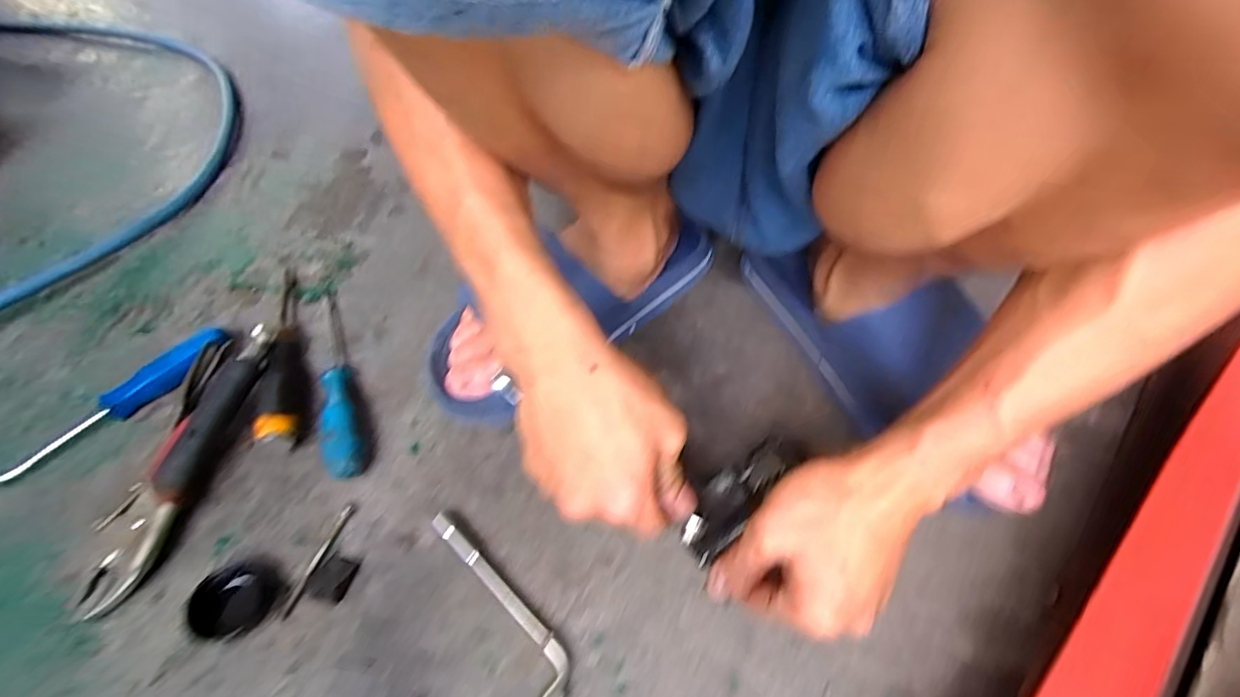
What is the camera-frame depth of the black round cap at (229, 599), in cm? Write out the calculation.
Edge pixels: (185, 622), (283, 580)
True size parallel to the image plane: about 6.9 cm
Apparent size = sqrt((283 - 185)^2 + (622 - 580)^2) = 107 px
Focal length: about 560 px
Distance = focal length * true size / apparent size = 560 * 6.9 / 107 = 36.1 cm
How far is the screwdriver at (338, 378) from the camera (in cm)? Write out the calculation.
Edge pixels: (326, 293), (353, 478)
True size parallel to the image plane: about 15.2 cm
Apparent size = sqrt((353 - 326)^2 + (478 - 293)^2) = 187 px
Distance = focal length * true size / apparent size = 560 * 15.2 / 187 = 45.5 cm
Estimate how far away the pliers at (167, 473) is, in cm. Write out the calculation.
Edge pixels: (256, 326), (90, 620)
True size parallel to the image plane: about 24.8 cm
Apparent size = sqrt((256 - 90)^2 + (620 - 326)^2) = 338 px
Distance = focal length * true size / apparent size = 560 * 24.8 / 338 = 41.1 cm
